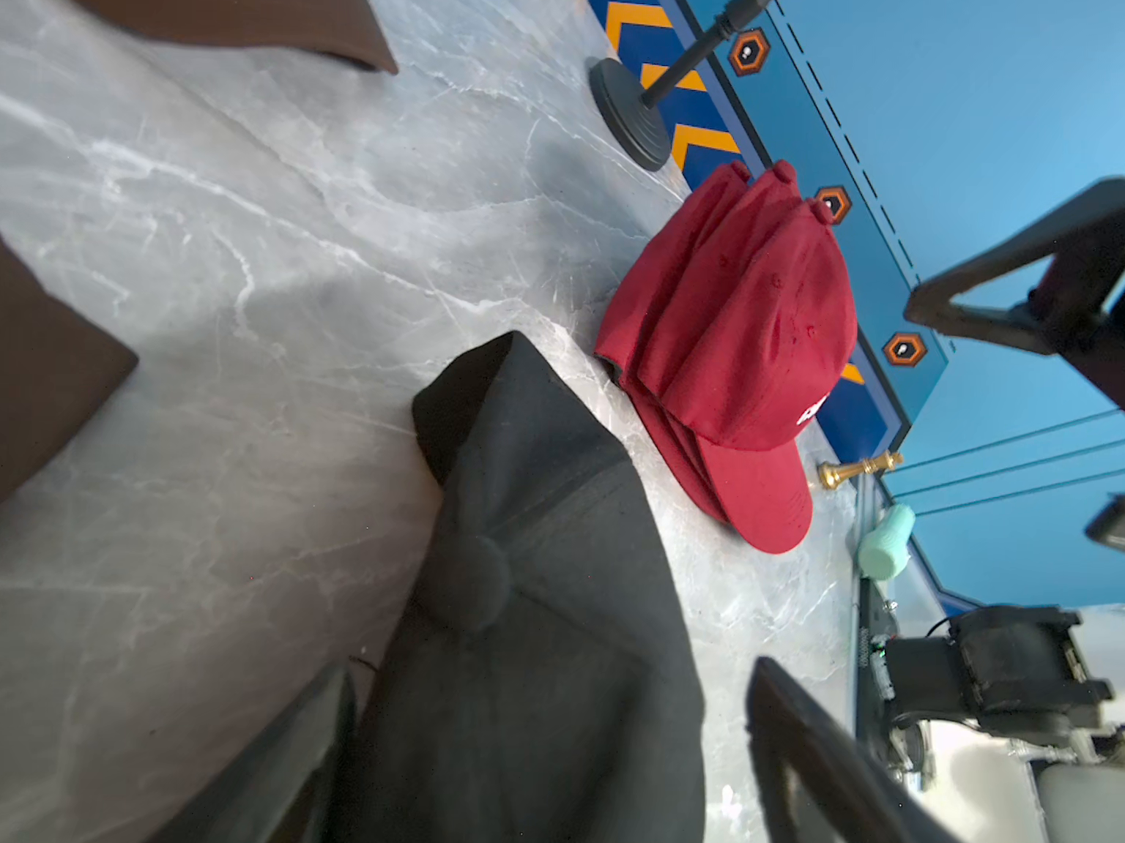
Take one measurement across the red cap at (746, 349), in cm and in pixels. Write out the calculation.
Real span: about 15.7 cm
Opposite edges: (607, 314), (840, 373)
Apparent span = sqrt((840 - 607)^2 + (373 - 314)^2) = 240 px
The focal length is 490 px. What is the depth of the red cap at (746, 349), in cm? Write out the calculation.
Depth = focal length * real span / apparent span = 490 * 15.7 / 240 = 32.1 cm
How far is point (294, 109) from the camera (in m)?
0.225
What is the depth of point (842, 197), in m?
0.599
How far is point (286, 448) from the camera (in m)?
0.174
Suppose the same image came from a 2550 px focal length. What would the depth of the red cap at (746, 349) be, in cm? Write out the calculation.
Depth = focal length * real span / apparent span = 2550 * 15.7 / 240 = 166.8 cm
